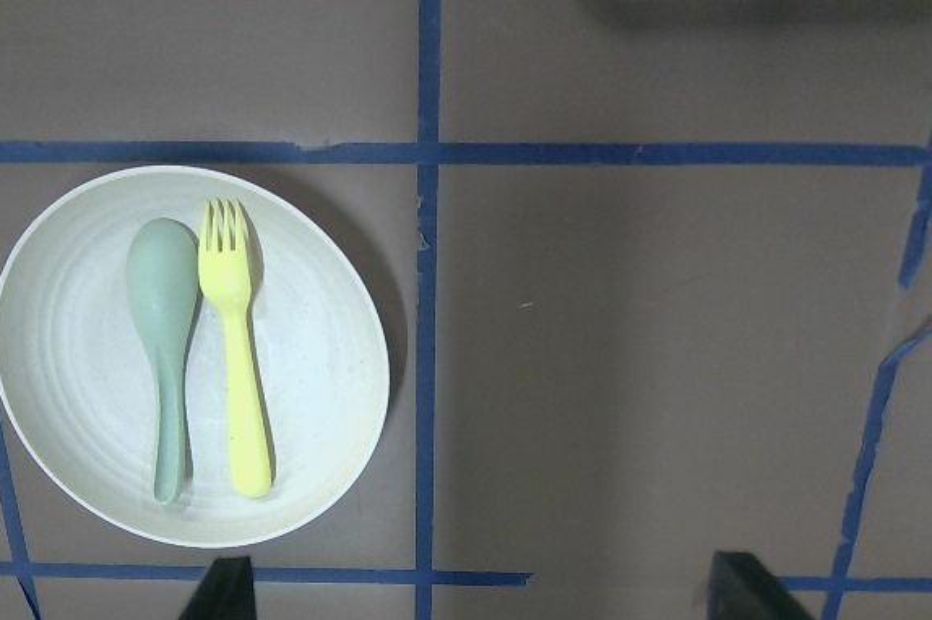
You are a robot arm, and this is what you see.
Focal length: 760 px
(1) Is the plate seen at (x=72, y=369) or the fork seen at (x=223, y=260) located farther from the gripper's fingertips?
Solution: the plate
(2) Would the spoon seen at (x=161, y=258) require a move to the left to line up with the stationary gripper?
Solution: nope
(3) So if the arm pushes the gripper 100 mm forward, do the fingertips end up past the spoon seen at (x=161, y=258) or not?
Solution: nope
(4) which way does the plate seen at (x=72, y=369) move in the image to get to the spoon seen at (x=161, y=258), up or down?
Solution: up
